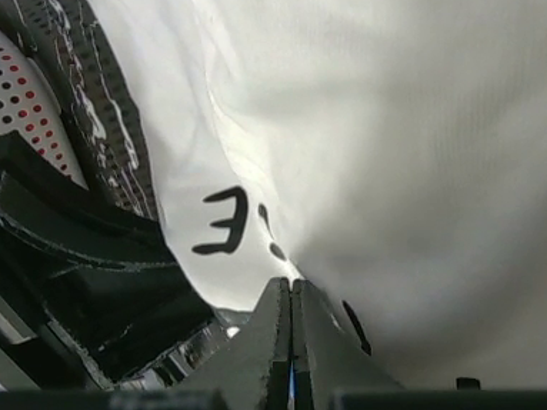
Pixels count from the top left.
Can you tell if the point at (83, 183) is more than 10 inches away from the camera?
yep
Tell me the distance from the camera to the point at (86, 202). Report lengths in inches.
8.5 inches
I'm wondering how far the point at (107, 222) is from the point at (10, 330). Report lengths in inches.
2.0 inches
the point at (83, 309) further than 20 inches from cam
nope
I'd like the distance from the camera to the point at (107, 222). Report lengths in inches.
8.4 inches
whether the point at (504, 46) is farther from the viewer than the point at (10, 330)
nope
